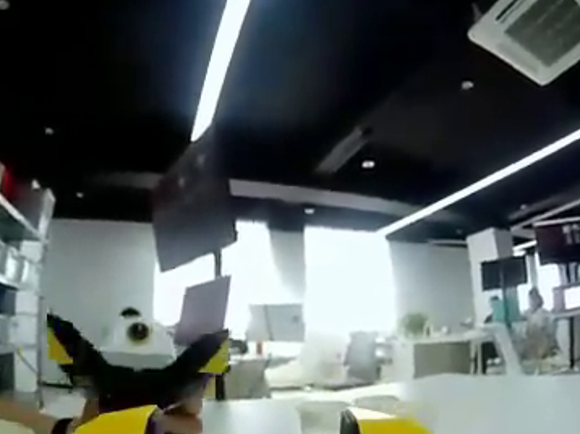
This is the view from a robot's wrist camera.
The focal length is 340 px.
> How far back from the lens is the spot at pixel (x=216, y=282)?
Depth: 1.03 m.
> Does the spot at pixel (x=318, y=39) appear deeper in the image than the spot at pixel (x=151, y=295)? Reply YES or NO.
NO
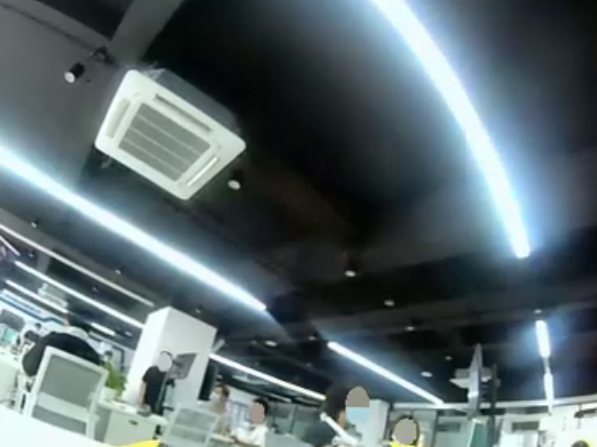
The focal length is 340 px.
> How far back from the lens is the spot at pixel (x=266, y=61)?
Depth: 1.96 m.
> Does the spot at pixel (x=287, y=388) appear deeper in the image than the spot at pixel (x=208, y=161)? Reply YES or NO.
YES
